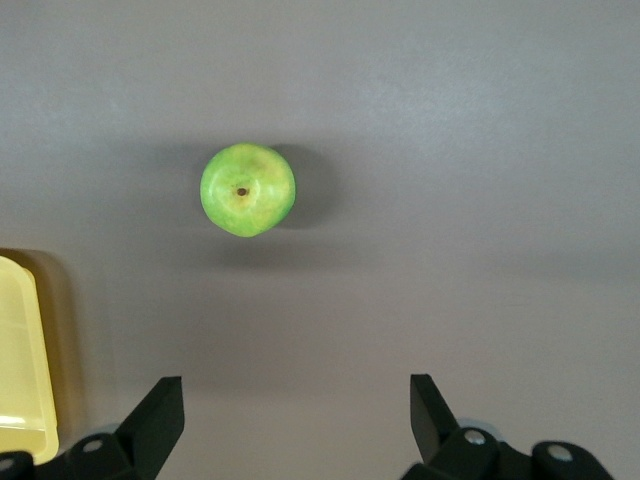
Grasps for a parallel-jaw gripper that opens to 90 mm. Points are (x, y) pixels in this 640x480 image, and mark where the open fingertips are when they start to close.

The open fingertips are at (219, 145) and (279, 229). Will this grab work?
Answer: Yes

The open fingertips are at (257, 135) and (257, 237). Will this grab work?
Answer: Yes

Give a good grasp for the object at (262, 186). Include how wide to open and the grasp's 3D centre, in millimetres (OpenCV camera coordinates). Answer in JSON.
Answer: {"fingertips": [[223, 141], [277, 231]], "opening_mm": 90, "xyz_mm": [-62, -47, 340]}

